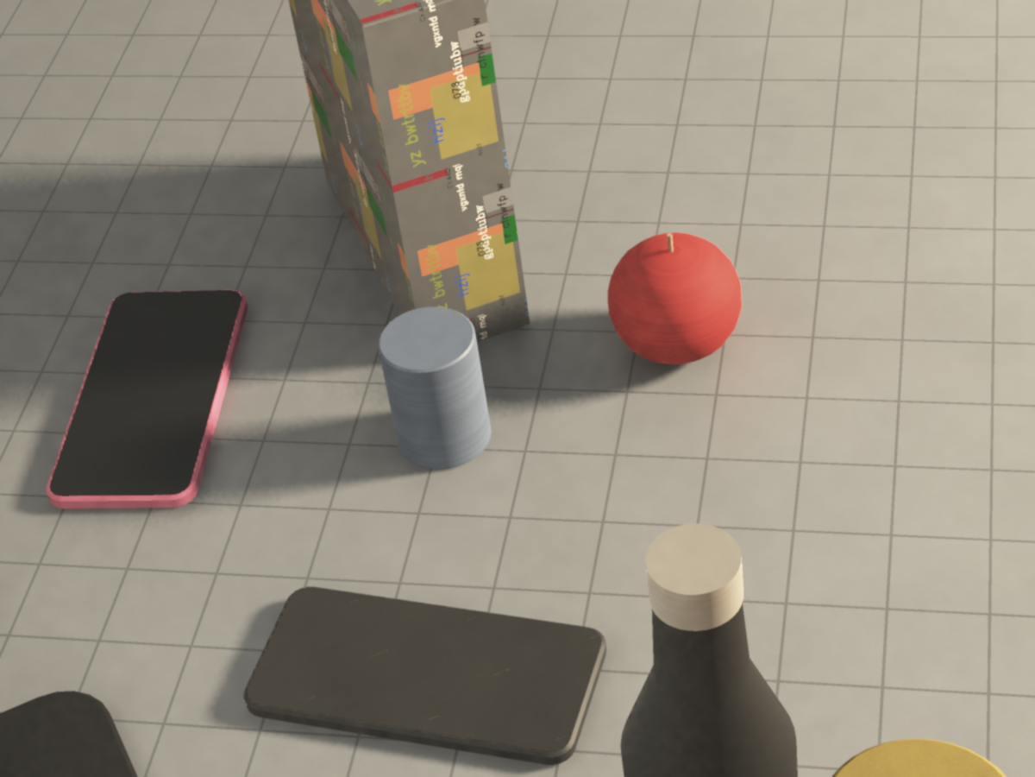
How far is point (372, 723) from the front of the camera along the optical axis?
0.93 m

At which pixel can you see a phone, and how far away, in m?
(429, 674), 0.946 m

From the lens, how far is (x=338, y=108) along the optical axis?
110.7 cm

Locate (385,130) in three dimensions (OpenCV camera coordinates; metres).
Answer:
(-0.061, -0.120, 1.011)

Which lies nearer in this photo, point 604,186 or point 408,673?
point 408,673

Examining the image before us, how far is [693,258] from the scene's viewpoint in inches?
41.39

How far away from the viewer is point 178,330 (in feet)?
3.72

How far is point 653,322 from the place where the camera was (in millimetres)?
1048

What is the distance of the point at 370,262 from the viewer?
117.2 centimetres

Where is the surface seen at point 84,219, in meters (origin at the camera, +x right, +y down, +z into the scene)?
(-0.245, -0.095, 1.228)

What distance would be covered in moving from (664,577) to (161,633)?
384 mm

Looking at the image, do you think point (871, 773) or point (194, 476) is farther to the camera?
point (194, 476)

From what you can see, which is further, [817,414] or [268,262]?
[268,262]

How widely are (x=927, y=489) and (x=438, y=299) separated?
0.26 metres

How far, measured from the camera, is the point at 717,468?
1030mm

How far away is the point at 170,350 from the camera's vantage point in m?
1.12

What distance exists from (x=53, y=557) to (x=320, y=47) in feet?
0.94
